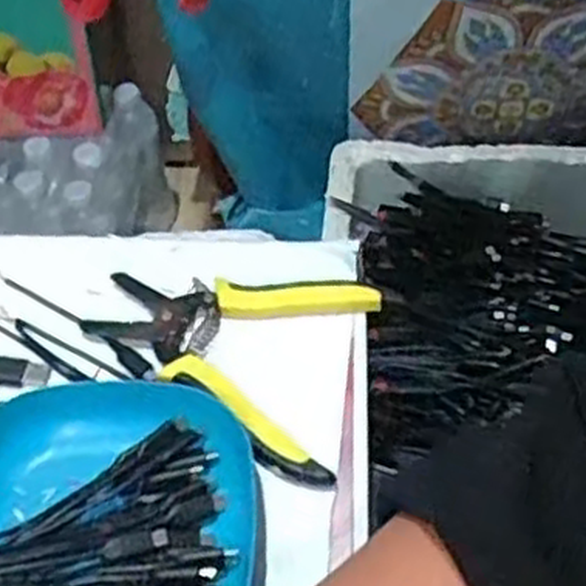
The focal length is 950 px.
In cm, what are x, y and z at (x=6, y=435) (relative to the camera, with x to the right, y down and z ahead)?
(-13.8, 6.8, 45.7)

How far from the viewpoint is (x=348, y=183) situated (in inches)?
34.81

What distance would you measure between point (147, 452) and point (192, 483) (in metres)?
0.027

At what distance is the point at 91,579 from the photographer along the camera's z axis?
0.405 m

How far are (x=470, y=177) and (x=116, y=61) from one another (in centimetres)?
42.6

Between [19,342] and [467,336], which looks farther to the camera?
[467,336]

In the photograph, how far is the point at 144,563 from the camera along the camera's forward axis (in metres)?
0.413

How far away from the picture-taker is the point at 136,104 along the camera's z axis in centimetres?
109.0

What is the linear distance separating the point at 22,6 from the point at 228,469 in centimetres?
61.3

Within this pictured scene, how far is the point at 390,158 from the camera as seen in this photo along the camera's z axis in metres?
0.906

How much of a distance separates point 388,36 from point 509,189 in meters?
0.189

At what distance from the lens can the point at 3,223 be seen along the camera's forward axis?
1027mm

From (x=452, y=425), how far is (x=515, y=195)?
11.50 inches

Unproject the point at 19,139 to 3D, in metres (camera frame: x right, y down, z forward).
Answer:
(-0.300, -0.168, 1.014)

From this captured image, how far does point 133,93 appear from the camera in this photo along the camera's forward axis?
42.45 inches

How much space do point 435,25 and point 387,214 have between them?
17.3cm

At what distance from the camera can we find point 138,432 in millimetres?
453

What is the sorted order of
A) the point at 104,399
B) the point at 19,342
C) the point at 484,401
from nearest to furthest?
1. the point at 104,399
2. the point at 19,342
3. the point at 484,401

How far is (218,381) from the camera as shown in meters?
0.474

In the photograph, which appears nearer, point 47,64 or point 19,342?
point 19,342

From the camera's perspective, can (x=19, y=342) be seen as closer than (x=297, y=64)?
Yes

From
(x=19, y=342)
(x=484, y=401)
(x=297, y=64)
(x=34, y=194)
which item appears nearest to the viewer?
(x=19, y=342)

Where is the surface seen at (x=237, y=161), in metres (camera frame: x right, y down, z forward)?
(-0.057, -0.134, 0.955)
